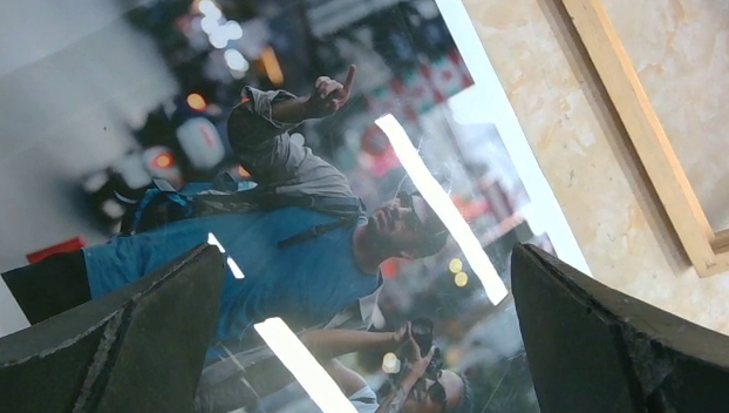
Operator: How far does the camera sit from pixel (699, 319)?
A. 6.8 inches
B. 3.2 inches
C. 14.5 inches
Robot: C.
Operator: Estimate how far from the lens pixel (230, 234) is.
A. 17.9 inches
B. 5.8 inches
C. 10.2 inches
D. 3.3 inches
Robot: C.
Operator: Which of pixel (499, 219) and pixel (236, 342) is the camera farther from?
A. pixel (236, 342)
B. pixel (499, 219)
Robot: B.
